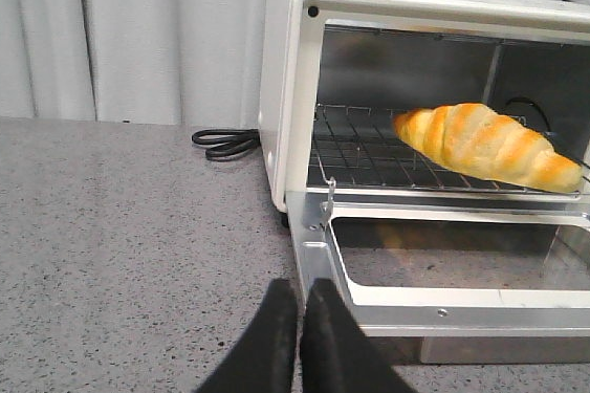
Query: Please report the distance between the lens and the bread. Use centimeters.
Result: 40.1 cm.
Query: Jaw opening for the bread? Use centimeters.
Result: 5.4 cm.
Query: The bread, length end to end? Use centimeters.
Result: 15.3 cm.
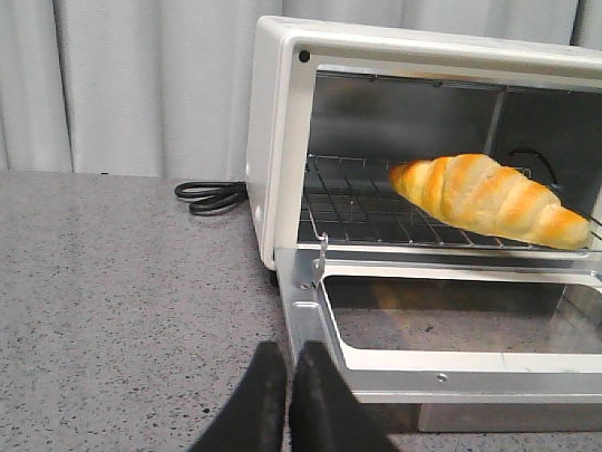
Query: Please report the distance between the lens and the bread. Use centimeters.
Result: 39.9 cm.
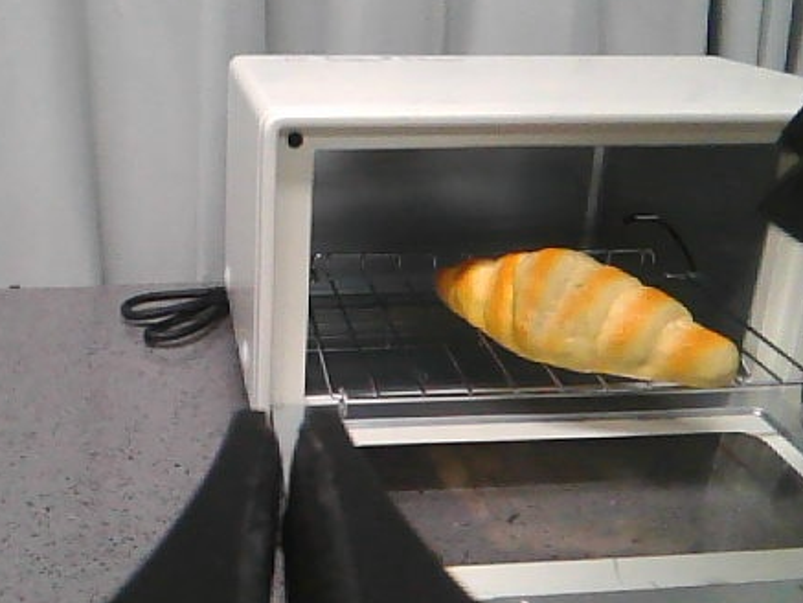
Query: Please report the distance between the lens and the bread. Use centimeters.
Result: 44.9 cm.
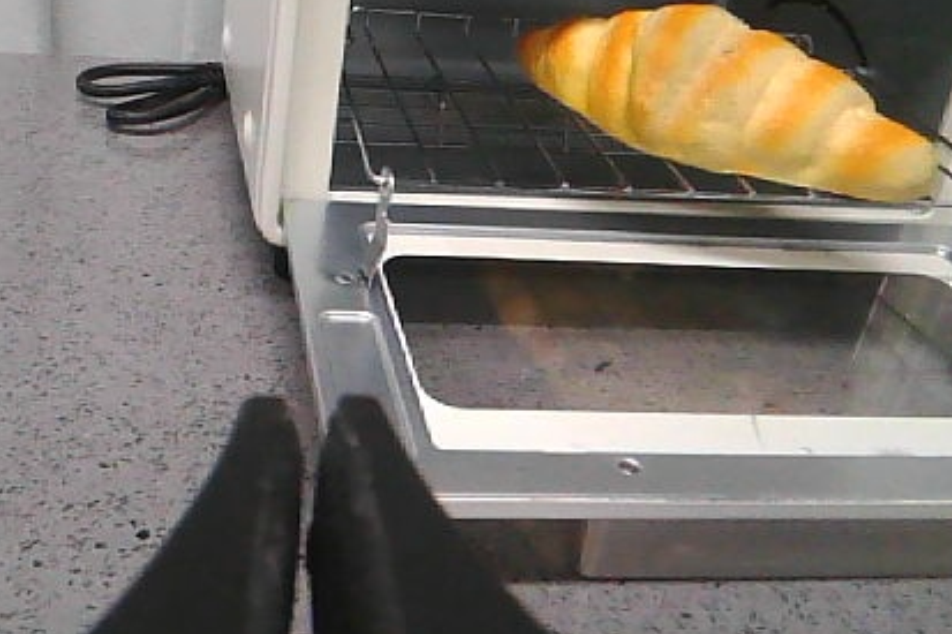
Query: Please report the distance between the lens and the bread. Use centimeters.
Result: 40.1 cm.
